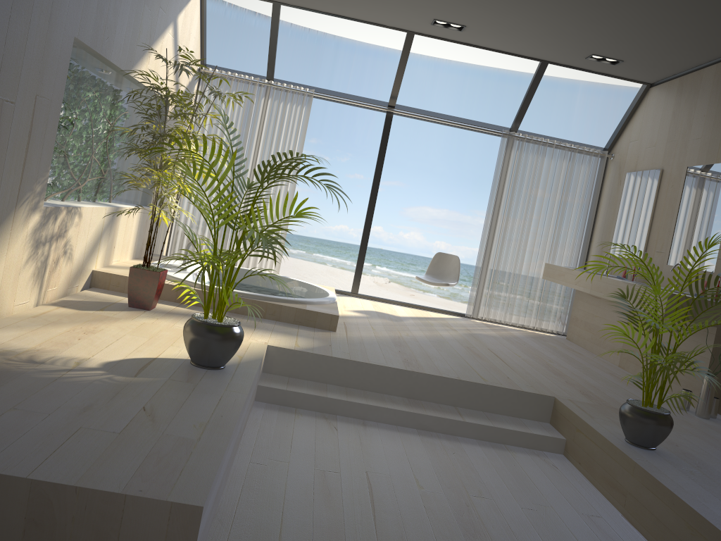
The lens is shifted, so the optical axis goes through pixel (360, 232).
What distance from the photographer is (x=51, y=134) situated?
344 cm

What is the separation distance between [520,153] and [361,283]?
1076 cm

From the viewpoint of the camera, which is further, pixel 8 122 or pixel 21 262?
pixel 21 262

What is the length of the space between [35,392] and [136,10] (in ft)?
9.85

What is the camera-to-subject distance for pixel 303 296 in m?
5.96

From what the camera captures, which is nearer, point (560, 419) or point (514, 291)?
point (560, 419)

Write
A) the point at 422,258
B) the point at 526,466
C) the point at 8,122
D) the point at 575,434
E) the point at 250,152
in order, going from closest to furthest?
the point at 8,122 < the point at 526,466 < the point at 575,434 < the point at 250,152 < the point at 422,258

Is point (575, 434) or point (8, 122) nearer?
point (8, 122)

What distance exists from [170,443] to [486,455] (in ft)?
6.29

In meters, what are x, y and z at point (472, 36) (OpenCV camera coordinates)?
(1.07, -1.86, 5.91)

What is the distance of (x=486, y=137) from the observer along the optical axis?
666 inches

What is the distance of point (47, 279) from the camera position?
3.76 meters

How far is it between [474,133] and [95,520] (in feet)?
52.8

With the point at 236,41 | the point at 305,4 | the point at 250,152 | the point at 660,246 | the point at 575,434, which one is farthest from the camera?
the point at 236,41

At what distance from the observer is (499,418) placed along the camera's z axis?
3834mm

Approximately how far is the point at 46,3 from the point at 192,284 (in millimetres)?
2188

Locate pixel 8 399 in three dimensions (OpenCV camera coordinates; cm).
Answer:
(-125, 59, 222)

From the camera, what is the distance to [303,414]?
11.4 feet

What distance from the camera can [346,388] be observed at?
382 cm

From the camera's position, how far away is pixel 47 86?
3287 mm

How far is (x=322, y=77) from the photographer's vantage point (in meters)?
16.8

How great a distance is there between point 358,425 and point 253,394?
2.02 ft

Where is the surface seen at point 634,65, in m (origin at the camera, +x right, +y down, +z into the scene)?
(2.56, -1.56, 5.83)
